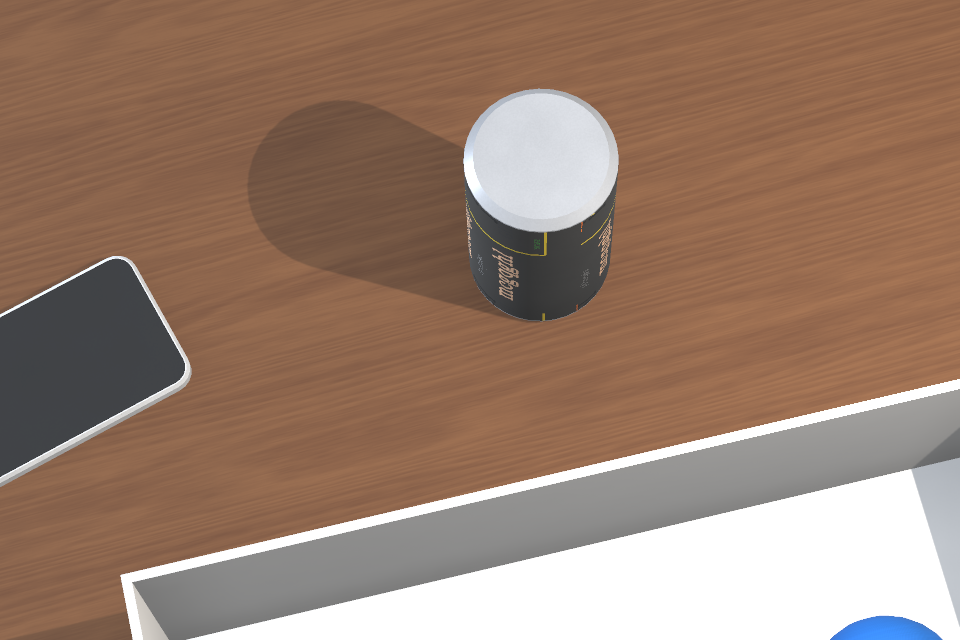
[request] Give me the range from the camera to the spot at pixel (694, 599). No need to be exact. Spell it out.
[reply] One hundred eleven centimetres.
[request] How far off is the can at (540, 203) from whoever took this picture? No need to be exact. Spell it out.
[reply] One hundred five centimetres.
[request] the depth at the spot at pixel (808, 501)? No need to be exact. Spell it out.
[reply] One hundred thirteen centimetres.
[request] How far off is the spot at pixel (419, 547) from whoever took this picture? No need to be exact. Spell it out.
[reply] One hundred six centimetres.
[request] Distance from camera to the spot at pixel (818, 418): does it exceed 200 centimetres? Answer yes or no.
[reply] No.
